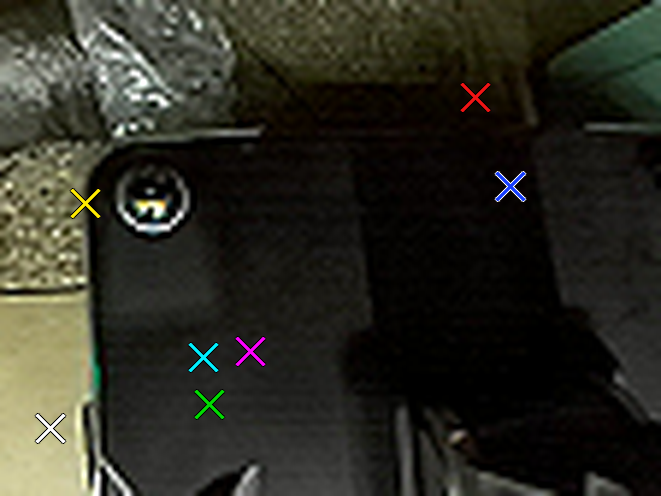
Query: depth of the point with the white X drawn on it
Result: 0.647 m
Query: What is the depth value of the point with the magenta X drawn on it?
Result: 0.428 m
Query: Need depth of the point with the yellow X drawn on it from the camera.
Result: 0.416 m
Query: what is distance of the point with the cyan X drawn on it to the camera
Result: 0.419 m
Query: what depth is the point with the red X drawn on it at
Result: 0.835 m
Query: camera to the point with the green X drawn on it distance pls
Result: 0.414 m
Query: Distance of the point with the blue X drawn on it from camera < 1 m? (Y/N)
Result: Y
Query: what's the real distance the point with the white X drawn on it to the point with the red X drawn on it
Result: 0.748 m
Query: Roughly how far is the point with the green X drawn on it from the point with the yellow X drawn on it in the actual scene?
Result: 0.183 m
